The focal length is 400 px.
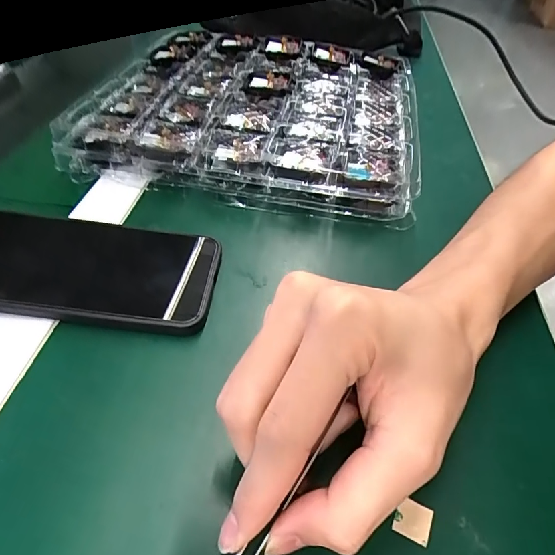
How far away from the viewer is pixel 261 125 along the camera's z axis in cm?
35.1

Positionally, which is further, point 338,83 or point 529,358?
point 338,83

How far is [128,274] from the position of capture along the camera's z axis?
255mm

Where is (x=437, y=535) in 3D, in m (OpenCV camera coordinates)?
(0.069, 0.112, 0.175)

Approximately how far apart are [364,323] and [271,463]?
58mm

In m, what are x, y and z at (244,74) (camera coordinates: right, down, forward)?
(-0.033, -0.205, 0.409)

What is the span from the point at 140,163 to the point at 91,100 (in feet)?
0.269

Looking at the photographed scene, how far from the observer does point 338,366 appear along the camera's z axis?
5.50 inches

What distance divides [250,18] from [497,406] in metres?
0.668

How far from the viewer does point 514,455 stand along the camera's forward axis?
20.1 centimetres

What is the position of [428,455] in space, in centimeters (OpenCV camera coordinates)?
(5.5, 6.4, 14.6)

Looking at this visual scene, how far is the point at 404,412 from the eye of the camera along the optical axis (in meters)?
0.150

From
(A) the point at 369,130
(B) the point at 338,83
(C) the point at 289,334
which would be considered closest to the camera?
(C) the point at 289,334

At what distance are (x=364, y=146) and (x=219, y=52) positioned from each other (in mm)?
240

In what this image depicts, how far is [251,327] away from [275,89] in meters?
0.245

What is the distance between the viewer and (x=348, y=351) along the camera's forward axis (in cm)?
14.0

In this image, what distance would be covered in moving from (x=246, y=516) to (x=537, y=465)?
0.491ft

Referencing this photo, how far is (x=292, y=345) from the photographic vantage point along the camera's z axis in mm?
154

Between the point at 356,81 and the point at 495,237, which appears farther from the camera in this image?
the point at 356,81

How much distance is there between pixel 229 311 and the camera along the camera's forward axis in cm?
25.3

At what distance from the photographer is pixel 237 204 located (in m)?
0.322

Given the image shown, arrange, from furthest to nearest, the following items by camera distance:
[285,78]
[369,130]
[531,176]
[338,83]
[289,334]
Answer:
[338,83], [285,78], [369,130], [531,176], [289,334]
